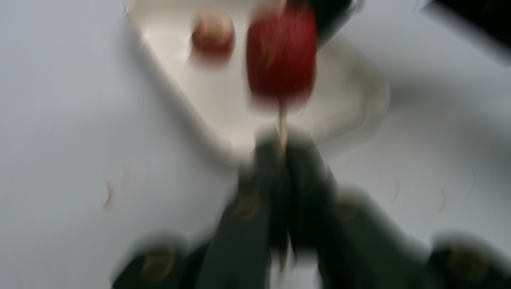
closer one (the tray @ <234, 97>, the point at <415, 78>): The tray @ <234, 97>
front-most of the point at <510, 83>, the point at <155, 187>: The point at <155, 187>
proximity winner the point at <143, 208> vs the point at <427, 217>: The point at <143, 208>
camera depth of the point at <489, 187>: 8 inches
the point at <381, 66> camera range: 11 inches
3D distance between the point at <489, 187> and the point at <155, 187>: 9 inches
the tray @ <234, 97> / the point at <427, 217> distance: 5 inches
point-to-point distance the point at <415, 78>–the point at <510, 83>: 6 inches
